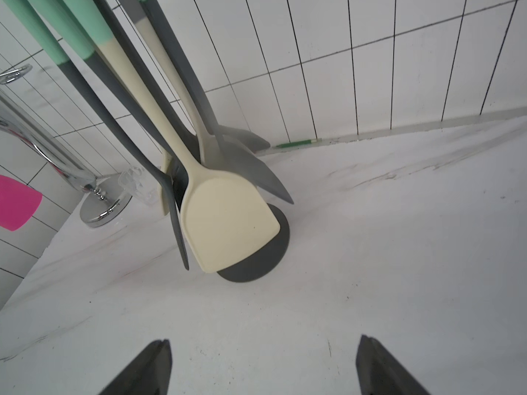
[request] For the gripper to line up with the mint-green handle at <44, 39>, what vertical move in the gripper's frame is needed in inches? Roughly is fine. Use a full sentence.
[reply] Measured in the wrist cam image, the mint-green handle at <44, 39>'s vertical distance from the end effector's aim line is 4 inches up.
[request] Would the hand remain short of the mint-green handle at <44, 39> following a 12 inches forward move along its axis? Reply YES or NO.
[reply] NO
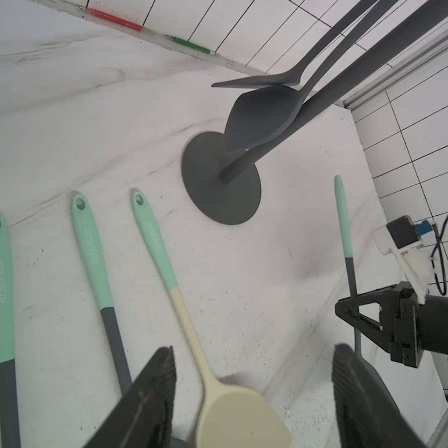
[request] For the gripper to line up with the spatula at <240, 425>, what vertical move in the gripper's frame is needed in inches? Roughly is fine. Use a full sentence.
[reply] Measured in the wrist cam image, the spatula at <240, 425>'s vertical distance from the end effector's aim line is 10 inches down.
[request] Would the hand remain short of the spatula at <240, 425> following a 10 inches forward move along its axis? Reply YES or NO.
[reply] NO
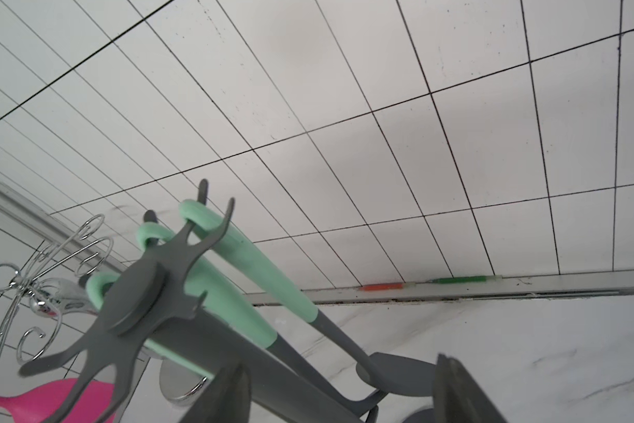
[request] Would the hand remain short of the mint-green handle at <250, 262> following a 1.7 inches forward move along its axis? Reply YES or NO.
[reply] YES
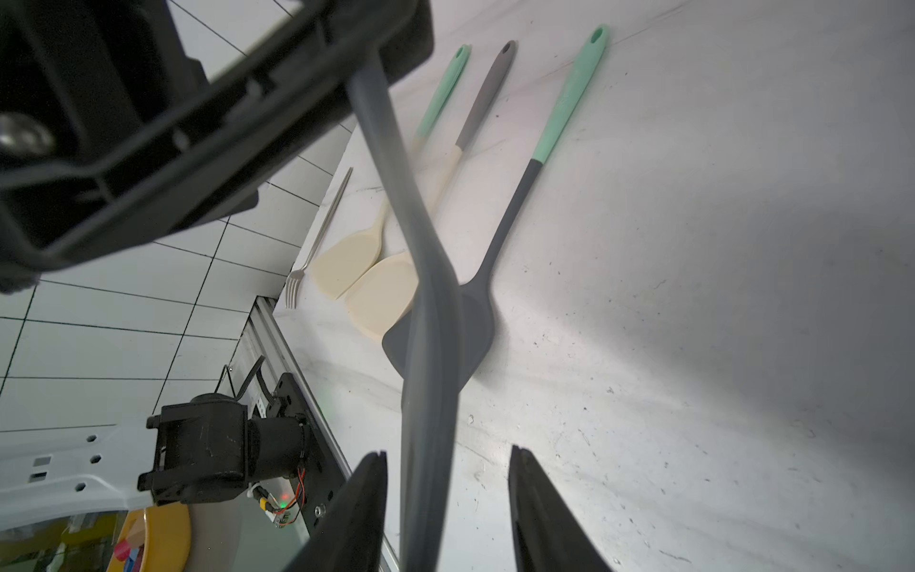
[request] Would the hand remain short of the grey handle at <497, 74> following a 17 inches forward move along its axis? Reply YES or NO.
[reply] NO
